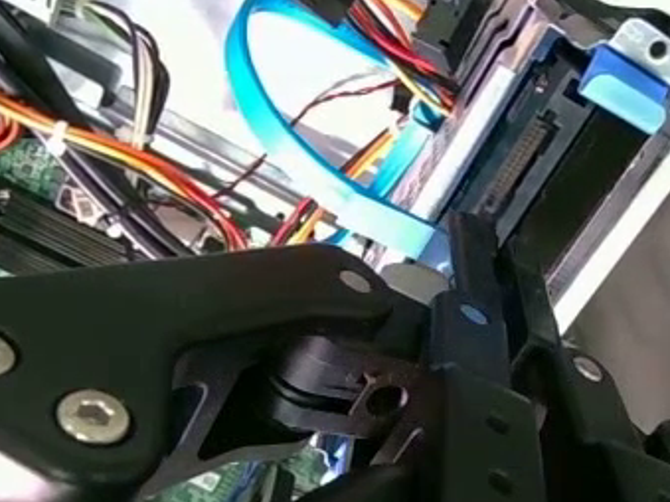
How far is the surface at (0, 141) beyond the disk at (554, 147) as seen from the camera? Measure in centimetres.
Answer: About 13.5 centimeters.
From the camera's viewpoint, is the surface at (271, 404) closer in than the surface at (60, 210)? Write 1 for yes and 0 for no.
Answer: 1
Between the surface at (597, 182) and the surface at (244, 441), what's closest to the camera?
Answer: The surface at (244, 441).
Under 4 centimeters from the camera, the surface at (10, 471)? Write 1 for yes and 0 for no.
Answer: 0
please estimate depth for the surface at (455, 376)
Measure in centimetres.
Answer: About 9.7 centimeters.
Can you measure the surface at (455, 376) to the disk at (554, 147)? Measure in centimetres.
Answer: About 7.8 centimeters.
